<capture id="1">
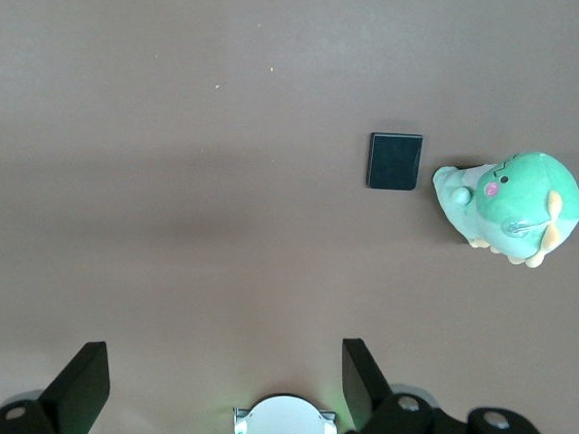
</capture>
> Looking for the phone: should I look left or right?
right
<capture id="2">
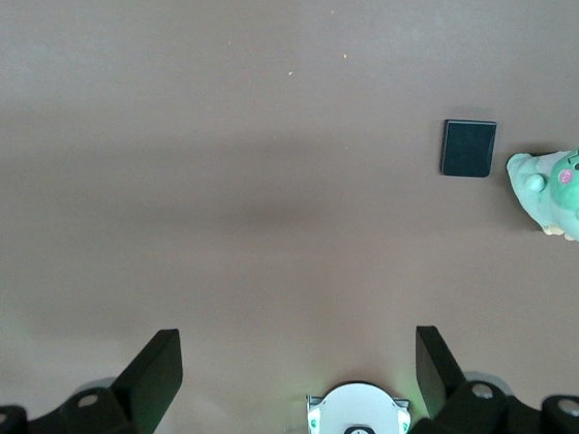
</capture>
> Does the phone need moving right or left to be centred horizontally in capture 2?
left
